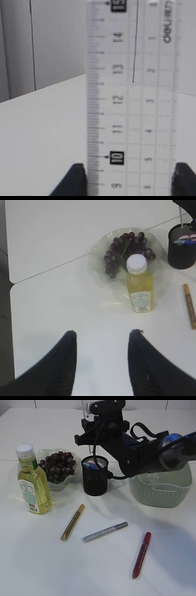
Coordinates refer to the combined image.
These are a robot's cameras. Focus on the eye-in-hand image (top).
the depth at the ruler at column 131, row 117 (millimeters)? 107 mm.
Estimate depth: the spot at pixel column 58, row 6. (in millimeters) 1085 mm.
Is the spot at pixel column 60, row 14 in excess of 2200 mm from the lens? No.
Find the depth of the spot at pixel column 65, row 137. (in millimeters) 646 mm.
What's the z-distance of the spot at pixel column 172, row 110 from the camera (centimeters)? 10.5 cm.
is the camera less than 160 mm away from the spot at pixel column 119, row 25 Yes.
